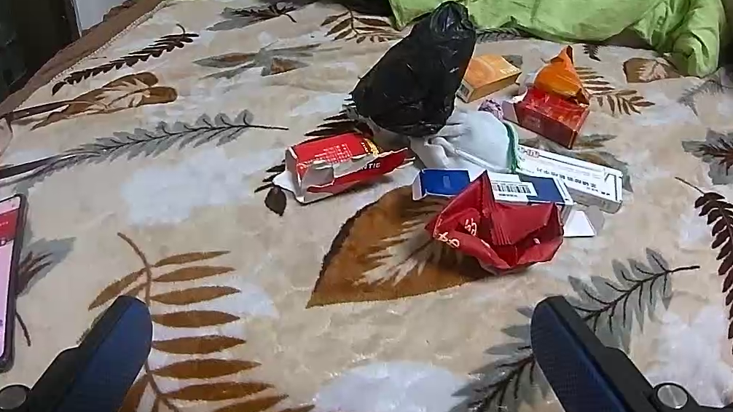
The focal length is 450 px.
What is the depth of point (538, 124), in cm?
43.1
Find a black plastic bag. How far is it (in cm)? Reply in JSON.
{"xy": [406, 93], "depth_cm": 34.0}
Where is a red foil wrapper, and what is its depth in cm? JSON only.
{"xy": [503, 238], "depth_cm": 26.7}
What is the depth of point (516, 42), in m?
0.649
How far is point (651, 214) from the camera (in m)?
0.327
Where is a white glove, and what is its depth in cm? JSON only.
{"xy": [475, 143], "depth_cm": 35.3}
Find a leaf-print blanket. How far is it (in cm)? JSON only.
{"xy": [342, 370], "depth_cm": 22.5}
